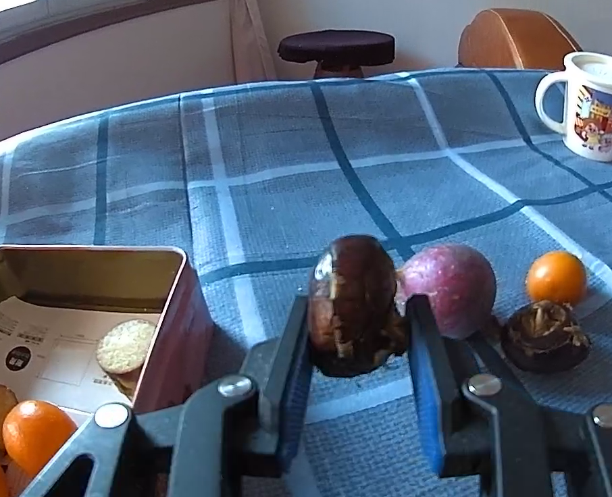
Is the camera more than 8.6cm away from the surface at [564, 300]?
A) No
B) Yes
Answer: B
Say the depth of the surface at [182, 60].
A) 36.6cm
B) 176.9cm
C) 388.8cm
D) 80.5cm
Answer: B
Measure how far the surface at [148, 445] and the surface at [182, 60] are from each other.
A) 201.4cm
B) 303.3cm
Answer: A
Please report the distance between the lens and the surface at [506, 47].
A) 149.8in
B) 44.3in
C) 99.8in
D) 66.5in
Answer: B
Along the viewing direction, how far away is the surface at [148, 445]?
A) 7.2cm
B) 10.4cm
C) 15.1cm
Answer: A
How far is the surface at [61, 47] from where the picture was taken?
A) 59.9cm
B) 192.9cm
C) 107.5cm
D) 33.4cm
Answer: C
